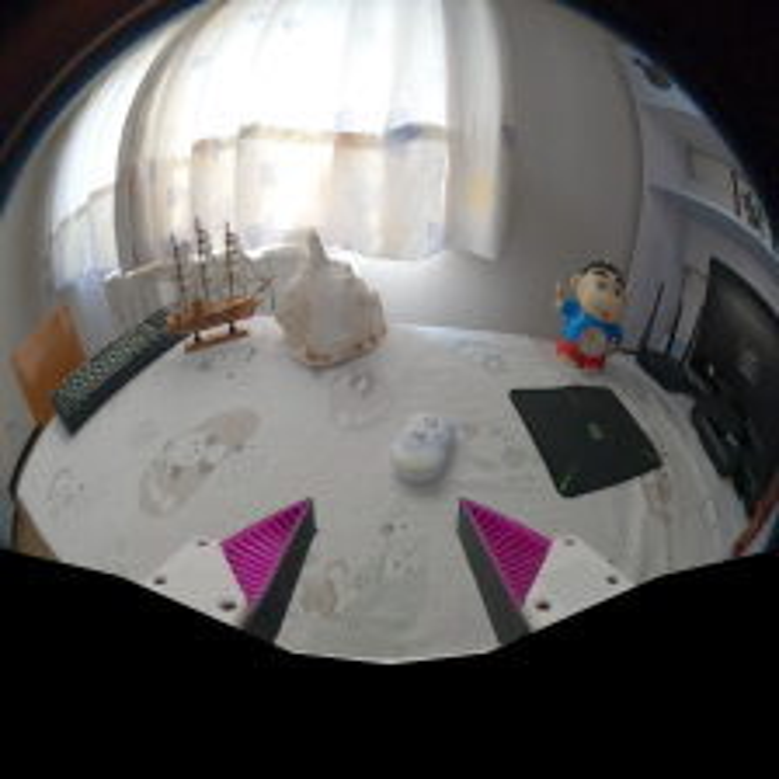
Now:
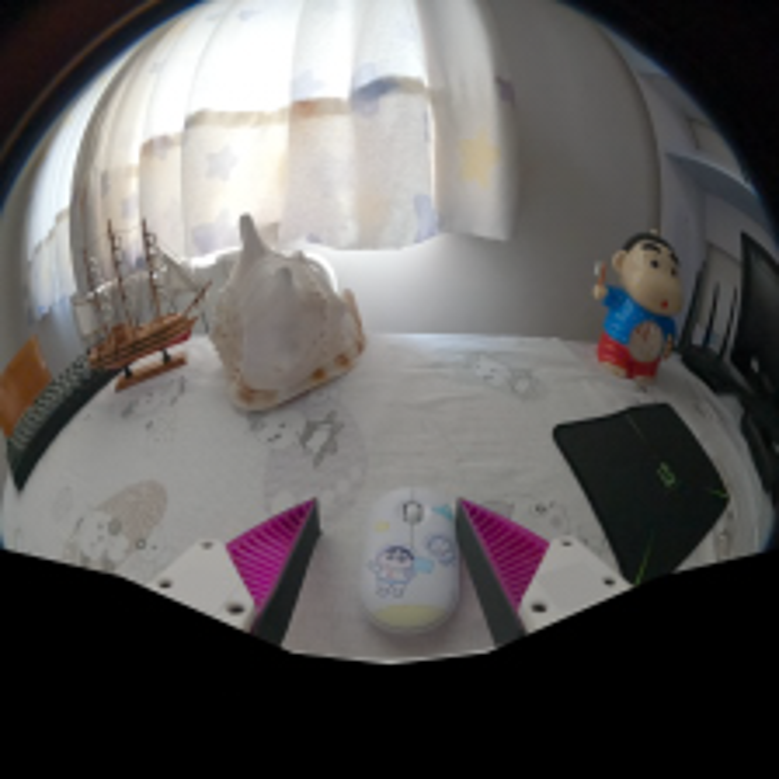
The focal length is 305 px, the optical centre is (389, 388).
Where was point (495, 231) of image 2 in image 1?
[487, 251]
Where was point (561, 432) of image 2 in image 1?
[516, 394]
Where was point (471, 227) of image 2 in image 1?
[468, 246]
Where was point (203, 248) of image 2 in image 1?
[253, 244]
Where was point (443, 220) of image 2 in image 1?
[448, 239]
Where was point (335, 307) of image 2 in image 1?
[371, 304]
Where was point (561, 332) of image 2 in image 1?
[538, 333]
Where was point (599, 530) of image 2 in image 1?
[535, 449]
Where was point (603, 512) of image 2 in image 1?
[538, 440]
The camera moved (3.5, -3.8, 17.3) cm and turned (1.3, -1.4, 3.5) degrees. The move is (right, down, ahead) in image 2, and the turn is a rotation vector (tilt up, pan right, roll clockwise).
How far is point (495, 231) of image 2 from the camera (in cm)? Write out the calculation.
Match in image 1: (487, 251)
Lens distortion: too large to triangulate
Depth by eye ≈ 48.4 cm
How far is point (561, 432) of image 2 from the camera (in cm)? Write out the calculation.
Match in image 1: (516, 394)
Lens distortion: too large to triangulate
Depth by eye ≈ 26.8 cm
